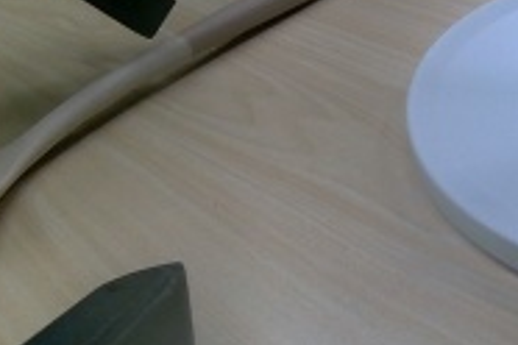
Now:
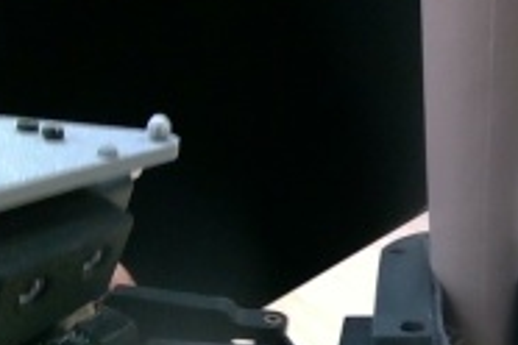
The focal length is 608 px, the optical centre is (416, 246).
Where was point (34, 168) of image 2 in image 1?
out of view
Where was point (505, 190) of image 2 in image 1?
moved
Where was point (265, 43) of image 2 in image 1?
out of view
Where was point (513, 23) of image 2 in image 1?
moved
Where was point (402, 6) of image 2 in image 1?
out of view
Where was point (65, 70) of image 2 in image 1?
out of view
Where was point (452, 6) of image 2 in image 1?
moved
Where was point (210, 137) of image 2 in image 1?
out of view
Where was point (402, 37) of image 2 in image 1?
out of view
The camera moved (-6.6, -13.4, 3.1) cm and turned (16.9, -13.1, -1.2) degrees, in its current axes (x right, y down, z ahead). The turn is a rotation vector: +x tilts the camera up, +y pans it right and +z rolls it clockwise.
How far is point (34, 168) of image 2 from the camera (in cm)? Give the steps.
Same point in image 1: out of view, so can't triangulate
Estimated depth ≈ 14.6 cm
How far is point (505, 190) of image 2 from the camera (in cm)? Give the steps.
Same point in image 1: it moved, so can't triangulate
Estimated depth ≈ 8.0 cm
